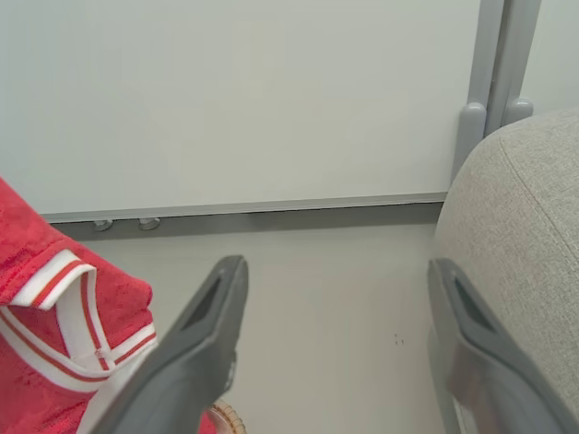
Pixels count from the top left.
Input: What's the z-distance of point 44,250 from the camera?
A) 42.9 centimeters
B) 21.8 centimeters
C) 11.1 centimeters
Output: B)
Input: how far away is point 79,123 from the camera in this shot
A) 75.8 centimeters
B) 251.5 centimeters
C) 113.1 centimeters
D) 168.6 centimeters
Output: A)
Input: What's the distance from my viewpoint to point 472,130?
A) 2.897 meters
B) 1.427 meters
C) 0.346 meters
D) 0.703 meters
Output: D)
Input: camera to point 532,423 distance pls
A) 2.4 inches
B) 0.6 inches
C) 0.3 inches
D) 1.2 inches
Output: A)
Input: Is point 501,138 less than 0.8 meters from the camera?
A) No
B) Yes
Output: B)
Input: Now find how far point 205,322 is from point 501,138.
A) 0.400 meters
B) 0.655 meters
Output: A)
